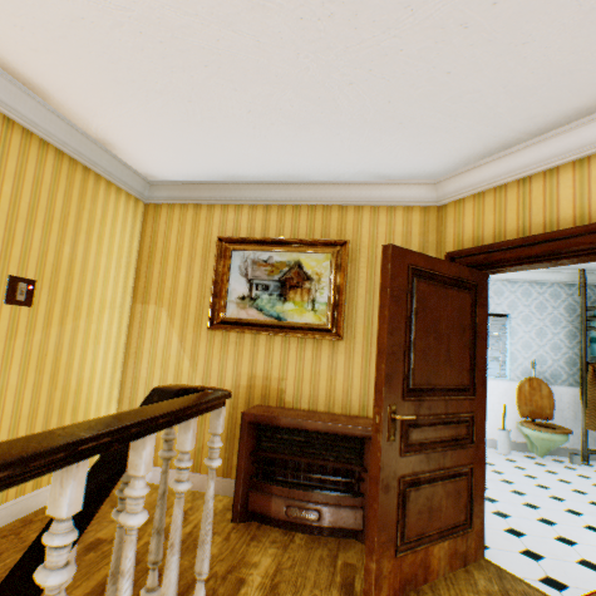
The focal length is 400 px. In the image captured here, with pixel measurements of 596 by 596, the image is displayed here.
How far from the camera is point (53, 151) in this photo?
322 centimetres

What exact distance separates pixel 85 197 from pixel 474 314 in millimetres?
3553

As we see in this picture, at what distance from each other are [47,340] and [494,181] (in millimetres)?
3951

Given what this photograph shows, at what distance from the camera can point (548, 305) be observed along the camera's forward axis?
23.8 ft

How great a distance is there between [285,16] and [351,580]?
344 cm

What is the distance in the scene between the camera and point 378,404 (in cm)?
263

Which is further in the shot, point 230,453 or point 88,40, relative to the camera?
point 230,453

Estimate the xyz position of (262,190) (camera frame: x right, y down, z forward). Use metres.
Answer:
(-0.37, -1.14, 4.21)

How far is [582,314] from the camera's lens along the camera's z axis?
22.8 feet

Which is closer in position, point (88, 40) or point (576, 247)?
point (88, 40)

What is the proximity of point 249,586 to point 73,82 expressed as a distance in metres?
3.55

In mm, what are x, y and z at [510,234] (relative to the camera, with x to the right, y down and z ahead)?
(1690, -514, 3227)

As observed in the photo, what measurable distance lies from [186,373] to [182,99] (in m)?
2.62

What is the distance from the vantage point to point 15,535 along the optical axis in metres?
2.90

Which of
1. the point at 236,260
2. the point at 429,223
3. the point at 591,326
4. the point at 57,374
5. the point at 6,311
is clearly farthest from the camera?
the point at 591,326

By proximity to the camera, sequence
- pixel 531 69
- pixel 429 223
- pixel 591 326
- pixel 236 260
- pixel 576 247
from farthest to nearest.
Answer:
pixel 591 326, pixel 236 260, pixel 429 223, pixel 576 247, pixel 531 69

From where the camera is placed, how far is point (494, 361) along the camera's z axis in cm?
734

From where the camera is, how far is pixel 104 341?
402 cm

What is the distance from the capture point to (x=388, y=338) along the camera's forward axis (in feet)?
8.75

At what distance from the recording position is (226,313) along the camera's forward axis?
418cm

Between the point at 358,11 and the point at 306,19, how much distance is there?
265mm

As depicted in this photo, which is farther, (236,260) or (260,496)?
(236,260)

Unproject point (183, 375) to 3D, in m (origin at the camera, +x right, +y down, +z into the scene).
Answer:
(-1.20, 0.81, 4.20)
